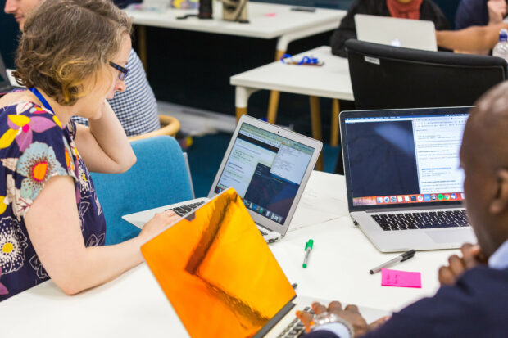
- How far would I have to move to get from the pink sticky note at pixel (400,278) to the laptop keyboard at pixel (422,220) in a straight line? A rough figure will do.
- 0.2 metres
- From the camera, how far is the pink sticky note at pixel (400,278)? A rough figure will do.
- 1.8 metres
